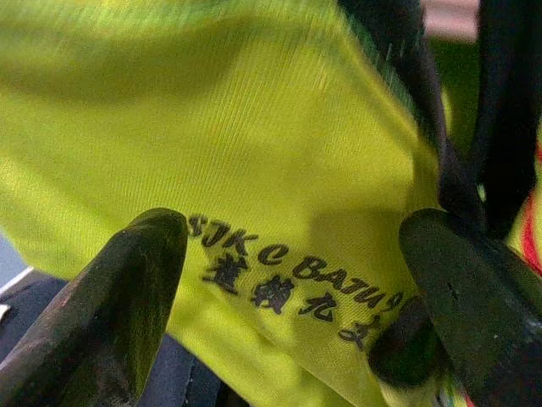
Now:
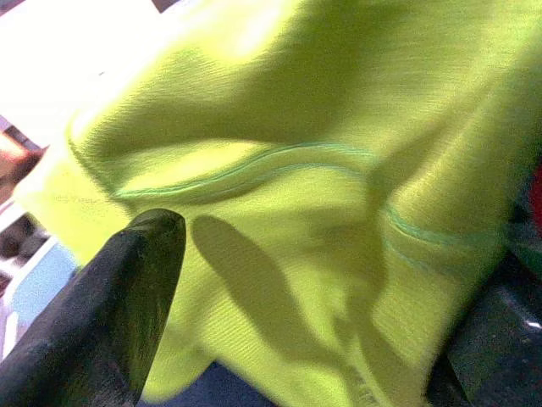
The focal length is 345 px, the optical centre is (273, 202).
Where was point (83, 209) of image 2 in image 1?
out of view
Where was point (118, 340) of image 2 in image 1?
on the gripper
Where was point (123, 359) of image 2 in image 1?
on the gripper
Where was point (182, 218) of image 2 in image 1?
moved
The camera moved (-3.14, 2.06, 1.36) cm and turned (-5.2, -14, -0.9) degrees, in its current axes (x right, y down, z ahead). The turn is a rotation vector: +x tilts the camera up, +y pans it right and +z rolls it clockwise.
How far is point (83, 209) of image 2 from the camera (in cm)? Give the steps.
In image 1: out of view, so can't triangulate
Estimated depth ≈ 11.2 cm
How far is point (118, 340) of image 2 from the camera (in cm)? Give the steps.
In image 1: it moves with the camera, so can't triangulate
Estimated depth ≈ 6.2 cm
